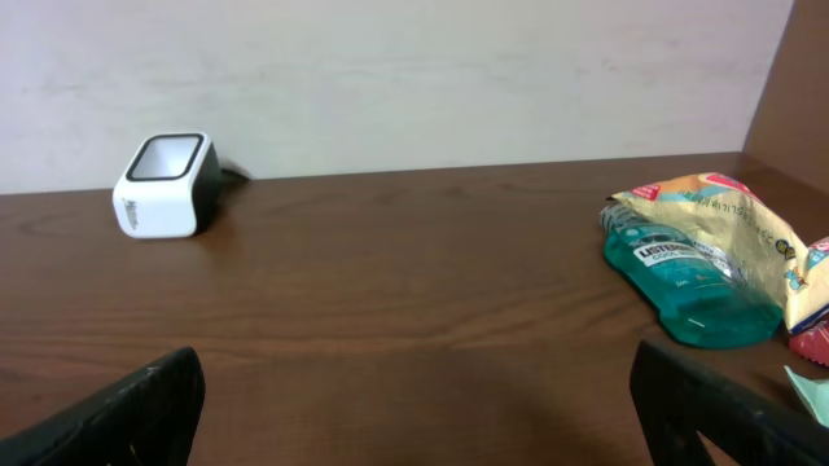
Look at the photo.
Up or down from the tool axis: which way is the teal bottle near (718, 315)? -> Down
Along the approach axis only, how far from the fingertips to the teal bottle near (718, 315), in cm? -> 17.9 cm
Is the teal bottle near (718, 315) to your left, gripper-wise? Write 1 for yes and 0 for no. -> 0
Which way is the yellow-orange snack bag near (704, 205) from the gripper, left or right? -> Right
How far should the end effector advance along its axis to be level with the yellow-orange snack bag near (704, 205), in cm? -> 27.6 cm
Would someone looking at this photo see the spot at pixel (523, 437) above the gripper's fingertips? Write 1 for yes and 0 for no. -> 0
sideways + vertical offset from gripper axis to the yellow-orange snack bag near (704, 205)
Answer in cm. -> Right by 25.8 cm, then down by 6.1 cm
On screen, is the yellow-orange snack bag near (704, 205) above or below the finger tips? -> Above
